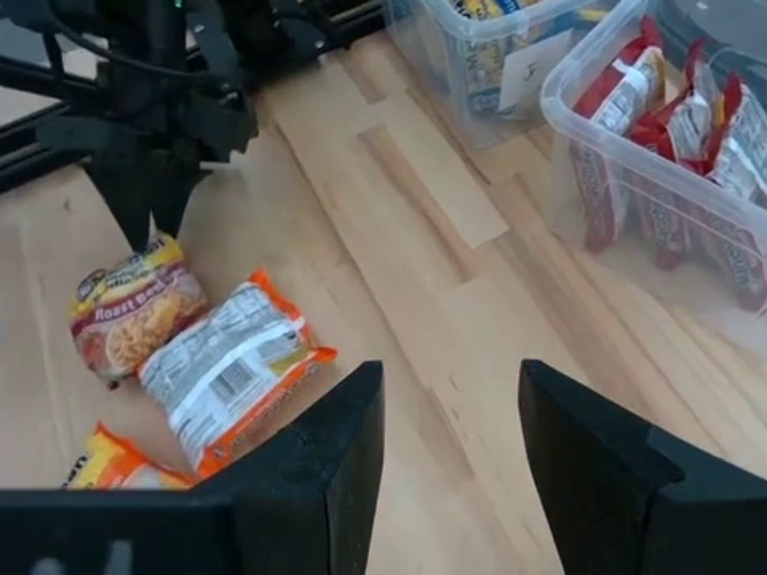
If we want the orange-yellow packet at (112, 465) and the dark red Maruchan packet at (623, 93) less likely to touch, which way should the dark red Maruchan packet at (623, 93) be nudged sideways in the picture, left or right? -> Right
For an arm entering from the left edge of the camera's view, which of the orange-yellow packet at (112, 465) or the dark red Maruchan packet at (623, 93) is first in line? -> The orange-yellow packet
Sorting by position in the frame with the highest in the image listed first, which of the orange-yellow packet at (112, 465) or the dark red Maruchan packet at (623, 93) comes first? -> The dark red Maruchan packet
